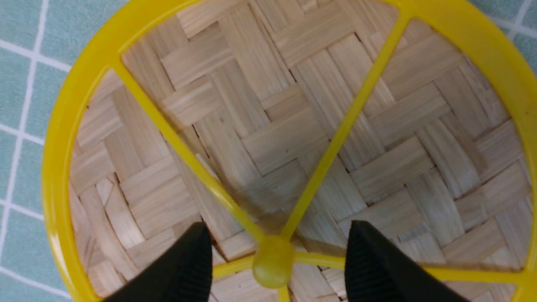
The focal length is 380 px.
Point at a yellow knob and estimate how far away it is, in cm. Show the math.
Position in the image: (275, 255)
Edges: (254, 259), (292, 264)
Span in the image = sqrt((292 - 254)^2 + (264 - 259)^2) = 38 px
Actual span ≈ 1.5 cm
Distance = focal length * actual span / span in the image = 380 * 1.5 / 38 = 15.0 cm
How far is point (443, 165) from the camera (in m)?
0.137
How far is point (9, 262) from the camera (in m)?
0.178
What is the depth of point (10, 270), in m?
0.179
